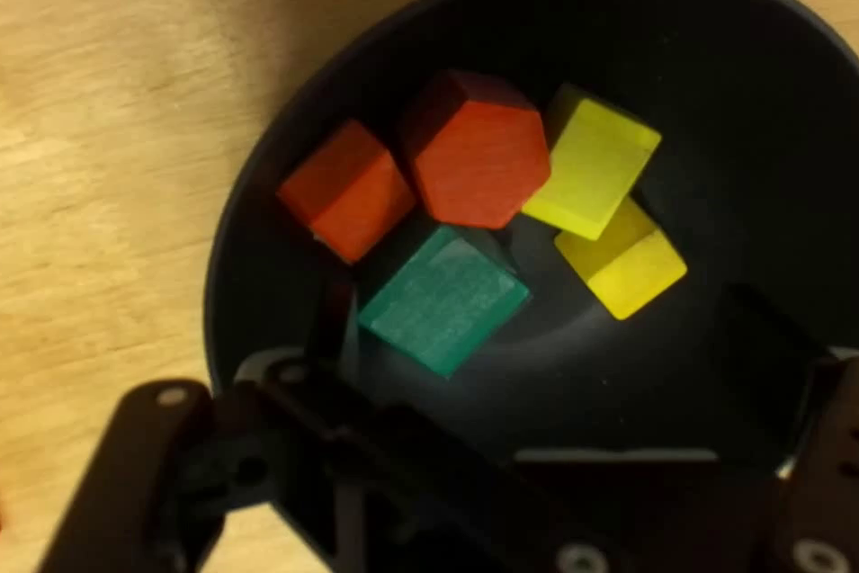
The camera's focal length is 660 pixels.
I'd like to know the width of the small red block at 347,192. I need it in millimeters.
29 mm.
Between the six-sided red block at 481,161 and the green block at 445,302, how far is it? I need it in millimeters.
44 mm.
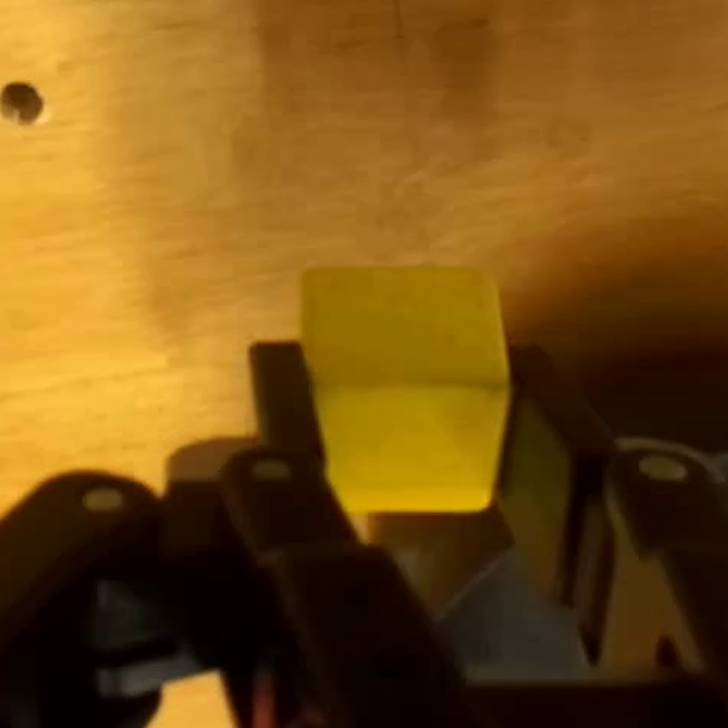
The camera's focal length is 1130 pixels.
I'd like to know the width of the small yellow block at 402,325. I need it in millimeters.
27 mm.
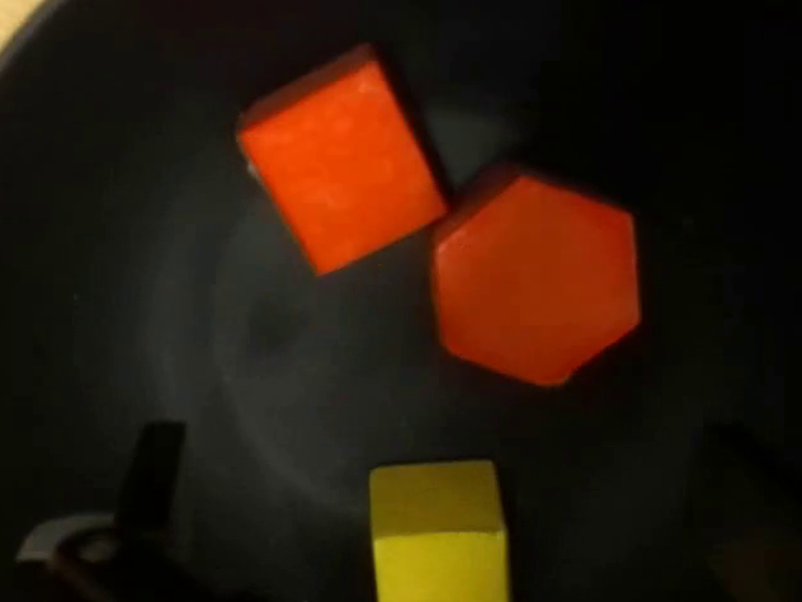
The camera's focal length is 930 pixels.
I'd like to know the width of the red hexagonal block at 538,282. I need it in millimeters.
40 mm.
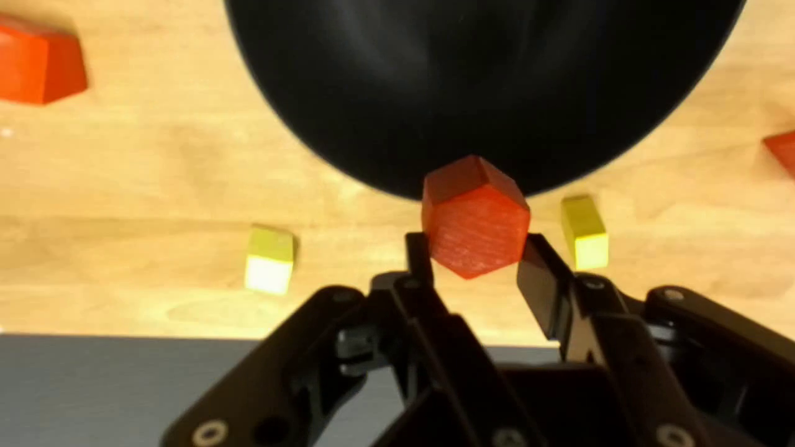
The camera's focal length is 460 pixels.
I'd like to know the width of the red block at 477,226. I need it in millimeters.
37 mm.
